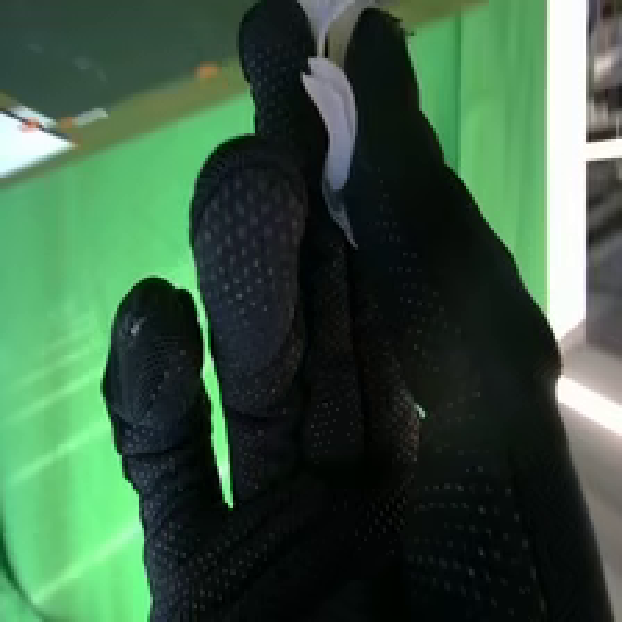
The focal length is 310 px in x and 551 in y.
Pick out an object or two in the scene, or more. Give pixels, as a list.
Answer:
- white flower [331, 115]

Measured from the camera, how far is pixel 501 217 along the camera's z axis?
95.9 cm
